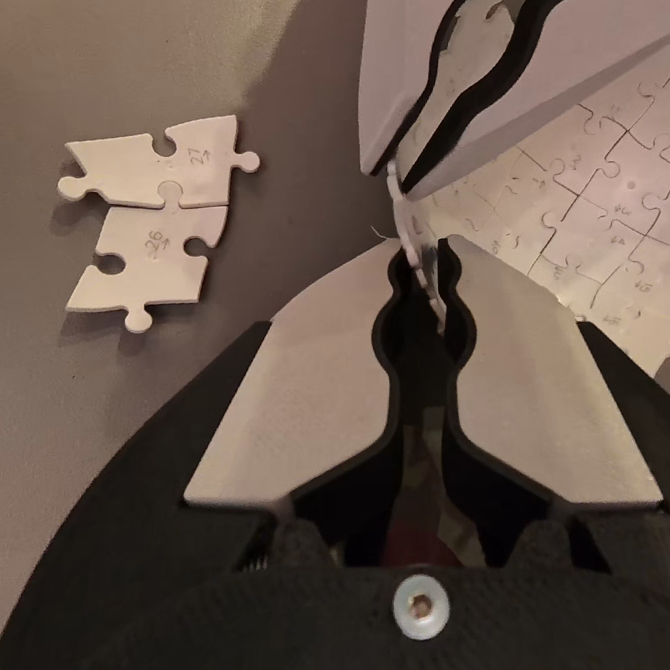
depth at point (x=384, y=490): 3.1 in
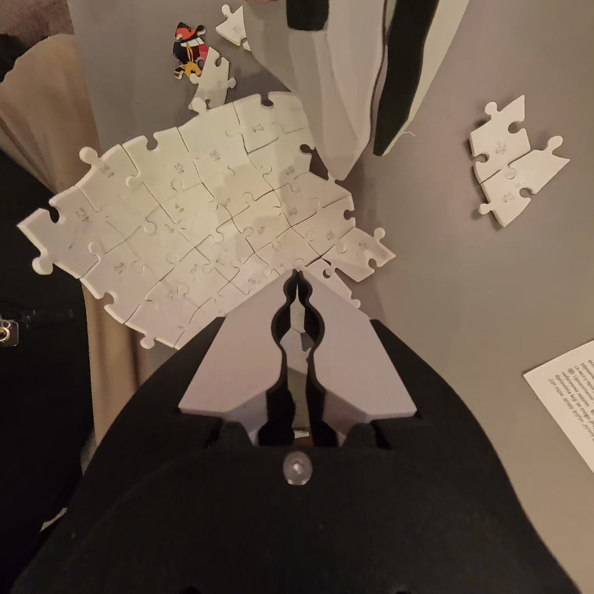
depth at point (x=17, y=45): 41.2 in
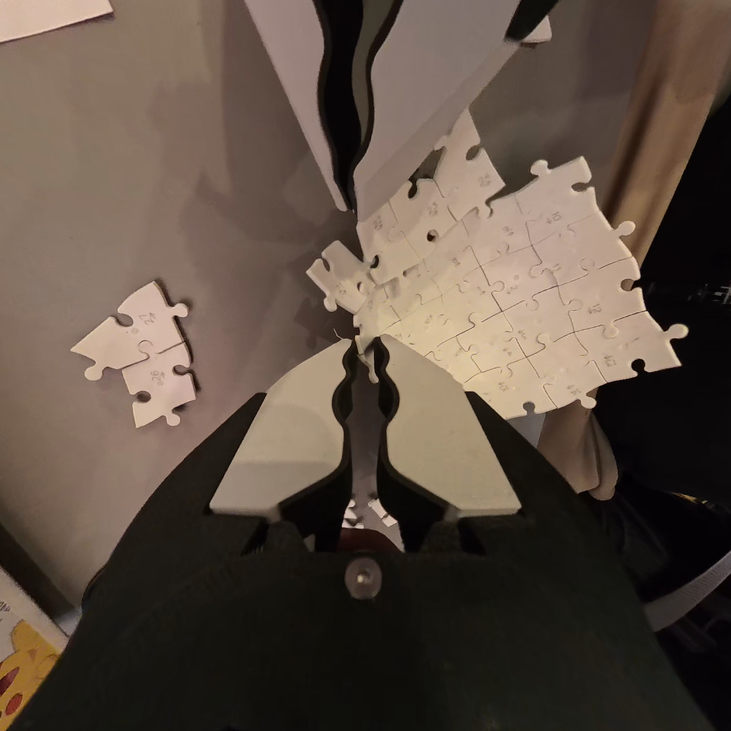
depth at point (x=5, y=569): 5.8 in
